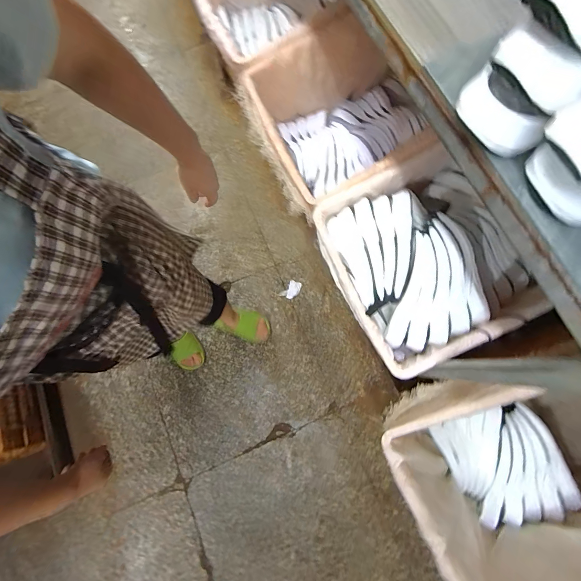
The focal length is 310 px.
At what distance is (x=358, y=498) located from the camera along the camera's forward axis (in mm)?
1091

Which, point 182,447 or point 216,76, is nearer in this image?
point 182,447

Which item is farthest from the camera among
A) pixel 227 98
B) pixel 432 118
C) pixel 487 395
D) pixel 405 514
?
pixel 227 98

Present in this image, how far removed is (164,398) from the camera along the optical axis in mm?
1186

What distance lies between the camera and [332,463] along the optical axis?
3.691 feet

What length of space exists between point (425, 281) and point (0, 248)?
0.735m

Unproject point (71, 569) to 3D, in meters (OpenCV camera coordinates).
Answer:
(-0.745, 0.948, 1.060)

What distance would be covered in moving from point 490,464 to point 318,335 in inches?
25.64

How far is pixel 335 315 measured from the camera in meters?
1.244

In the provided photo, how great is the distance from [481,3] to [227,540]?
1468mm

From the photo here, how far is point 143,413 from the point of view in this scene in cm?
117.7

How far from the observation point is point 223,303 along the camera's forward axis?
1.008 m

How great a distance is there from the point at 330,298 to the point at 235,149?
32.67 inches

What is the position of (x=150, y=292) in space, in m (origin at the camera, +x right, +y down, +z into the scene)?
(-0.249, 0.004, 0.554)

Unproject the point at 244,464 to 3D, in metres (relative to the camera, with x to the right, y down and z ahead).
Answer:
(-0.166, 0.630, 1.132)

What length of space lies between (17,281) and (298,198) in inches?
30.08

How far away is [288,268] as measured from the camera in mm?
1303

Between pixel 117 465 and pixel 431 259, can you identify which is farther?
pixel 117 465

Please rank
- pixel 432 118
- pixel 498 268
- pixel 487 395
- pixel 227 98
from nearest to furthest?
pixel 432 118 → pixel 487 395 → pixel 498 268 → pixel 227 98

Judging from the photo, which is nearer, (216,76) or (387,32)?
(387,32)

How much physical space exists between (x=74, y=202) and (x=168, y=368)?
1.085 meters

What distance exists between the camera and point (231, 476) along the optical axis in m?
1.122

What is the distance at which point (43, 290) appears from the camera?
21.9 cm
